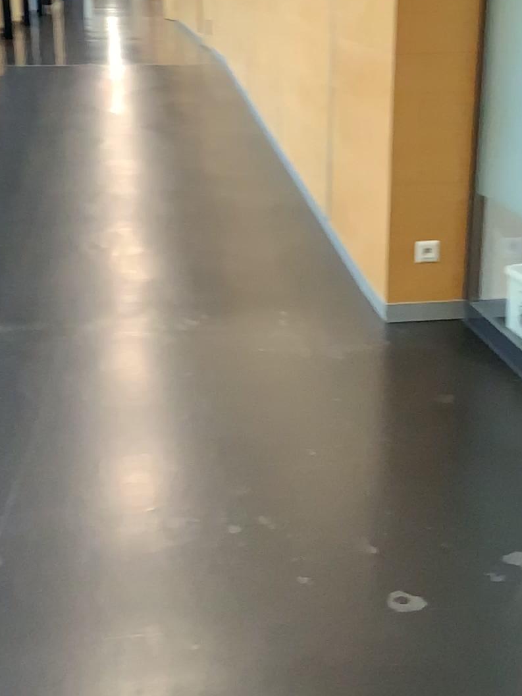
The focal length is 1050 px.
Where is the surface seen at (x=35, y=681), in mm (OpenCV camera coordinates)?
(-450, 665, 2152)

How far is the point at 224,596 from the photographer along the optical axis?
243 centimetres

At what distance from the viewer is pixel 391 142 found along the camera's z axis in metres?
3.94

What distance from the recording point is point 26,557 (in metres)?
2.57

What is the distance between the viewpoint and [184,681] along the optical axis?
84.7 inches

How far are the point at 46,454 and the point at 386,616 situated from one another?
120 centimetres

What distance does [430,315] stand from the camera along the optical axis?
165 inches

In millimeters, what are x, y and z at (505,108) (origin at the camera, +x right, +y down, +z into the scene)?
(939, -920, 3979)

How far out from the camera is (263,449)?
3151 millimetres

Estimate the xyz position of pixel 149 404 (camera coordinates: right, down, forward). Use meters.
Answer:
(-0.36, 0.18, 3.44)

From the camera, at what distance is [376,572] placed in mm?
2528

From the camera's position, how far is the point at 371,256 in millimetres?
4224

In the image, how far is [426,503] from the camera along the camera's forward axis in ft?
9.33
